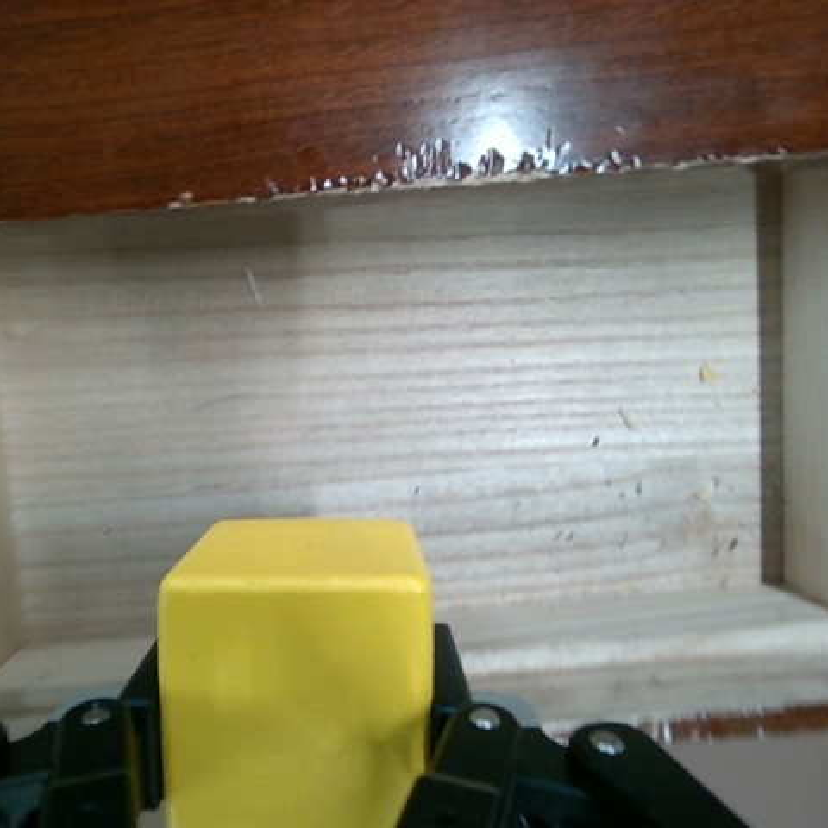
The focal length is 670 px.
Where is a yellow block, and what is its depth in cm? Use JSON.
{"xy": [295, 621], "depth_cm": 12.1}
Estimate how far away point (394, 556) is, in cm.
13.7
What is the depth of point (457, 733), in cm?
11.0
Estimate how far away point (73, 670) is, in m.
0.23
